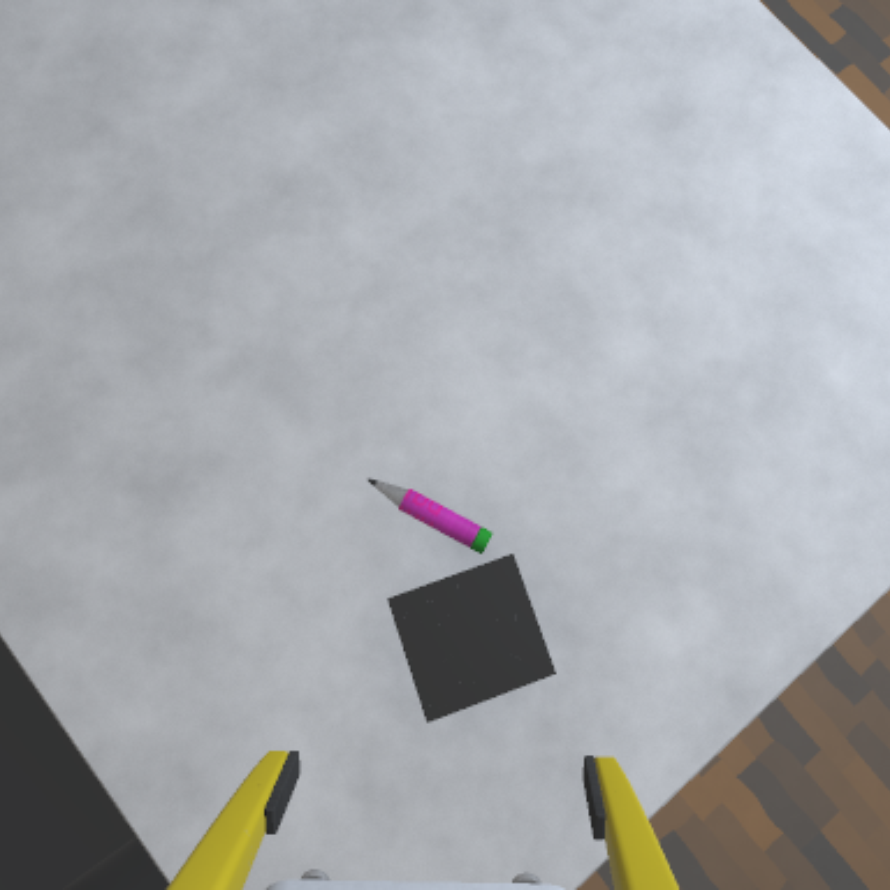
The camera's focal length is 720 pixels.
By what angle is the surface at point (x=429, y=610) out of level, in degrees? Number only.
0
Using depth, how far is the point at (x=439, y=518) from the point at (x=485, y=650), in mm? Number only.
92
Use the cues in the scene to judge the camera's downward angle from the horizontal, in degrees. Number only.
78
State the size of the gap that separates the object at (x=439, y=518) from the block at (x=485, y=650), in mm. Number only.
8
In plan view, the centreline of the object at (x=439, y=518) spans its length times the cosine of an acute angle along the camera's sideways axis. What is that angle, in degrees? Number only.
29
